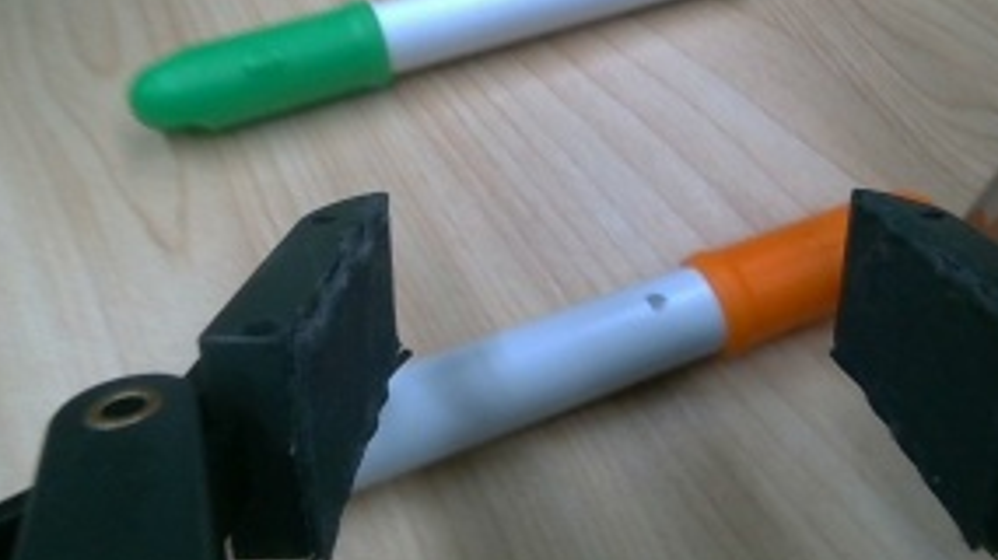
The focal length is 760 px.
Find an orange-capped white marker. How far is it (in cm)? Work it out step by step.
Location: (758, 288)
Endpoints: (585, 302), (617, 390)
Span in pixels = √((617 - 585)² + (390 - 302)²) = 94 px
True span ≈ 1.5 cm
Depth = focal length × true span / span in pixels = 760 × 1.5 / 94 = 12.1 cm
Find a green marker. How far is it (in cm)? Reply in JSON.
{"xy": [302, 61], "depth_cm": 14.3}
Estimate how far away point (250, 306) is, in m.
0.07
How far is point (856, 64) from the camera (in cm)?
16.9
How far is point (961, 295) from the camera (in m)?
0.07
